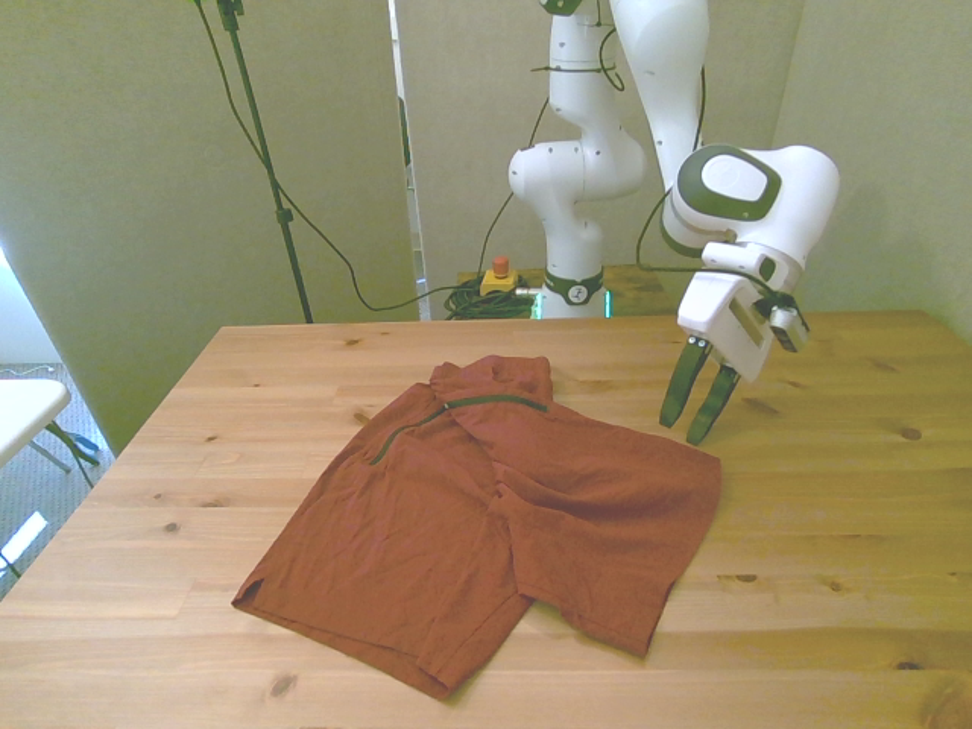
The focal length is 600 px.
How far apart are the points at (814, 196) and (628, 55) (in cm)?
29.1
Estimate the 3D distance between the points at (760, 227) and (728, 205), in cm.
4.4
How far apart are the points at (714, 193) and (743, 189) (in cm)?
3.0
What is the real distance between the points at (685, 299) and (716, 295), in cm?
3.1
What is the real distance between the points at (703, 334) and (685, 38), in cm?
36.2
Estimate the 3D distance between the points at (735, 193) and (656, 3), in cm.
24.8
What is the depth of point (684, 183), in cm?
67.4
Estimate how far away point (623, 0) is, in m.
0.719
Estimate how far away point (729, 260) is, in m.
0.622
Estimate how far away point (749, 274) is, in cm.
61.9
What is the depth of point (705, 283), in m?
0.619
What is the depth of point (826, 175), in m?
0.651
